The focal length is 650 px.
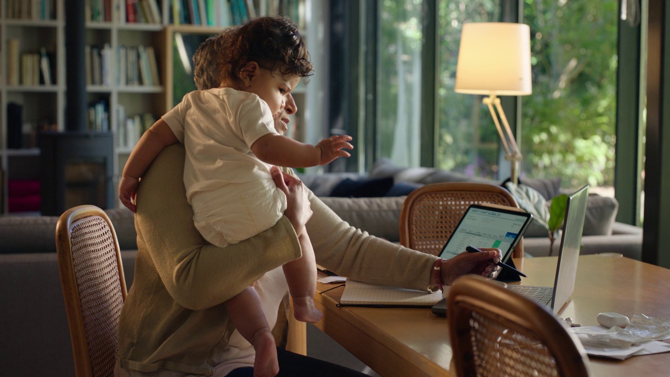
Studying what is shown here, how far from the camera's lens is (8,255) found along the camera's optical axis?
2215 millimetres

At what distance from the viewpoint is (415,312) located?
1258 mm

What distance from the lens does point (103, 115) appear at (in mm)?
5898

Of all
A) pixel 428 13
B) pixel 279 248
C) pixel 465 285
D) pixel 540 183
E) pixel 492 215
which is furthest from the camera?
pixel 428 13

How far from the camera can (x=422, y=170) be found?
13.1ft

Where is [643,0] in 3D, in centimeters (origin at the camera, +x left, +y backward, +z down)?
(-137, -287, -83)

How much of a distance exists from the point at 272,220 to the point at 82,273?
0.41m

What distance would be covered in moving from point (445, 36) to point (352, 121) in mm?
1736

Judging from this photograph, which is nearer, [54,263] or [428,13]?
[54,263]

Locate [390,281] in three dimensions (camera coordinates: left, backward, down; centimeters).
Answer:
(-12, -143, 21)

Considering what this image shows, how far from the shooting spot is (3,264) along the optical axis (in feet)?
7.11

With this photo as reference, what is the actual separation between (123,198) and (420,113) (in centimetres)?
364

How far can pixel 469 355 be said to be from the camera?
31.3 inches

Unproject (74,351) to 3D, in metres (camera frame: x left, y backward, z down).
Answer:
(0.49, -1.22, 0.31)

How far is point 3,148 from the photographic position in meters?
5.67

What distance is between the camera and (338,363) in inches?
99.1

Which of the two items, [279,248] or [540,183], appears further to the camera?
[540,183]

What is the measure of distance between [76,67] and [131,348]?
464 centimetres

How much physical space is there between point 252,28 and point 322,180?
3223mm

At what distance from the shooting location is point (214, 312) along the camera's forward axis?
1.19 m

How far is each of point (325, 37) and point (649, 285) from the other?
5.55 m

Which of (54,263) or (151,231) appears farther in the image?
(54,263)

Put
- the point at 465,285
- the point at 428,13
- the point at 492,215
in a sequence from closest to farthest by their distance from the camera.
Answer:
the point at 465,285 → the point at 492,215 → the point at 428,13
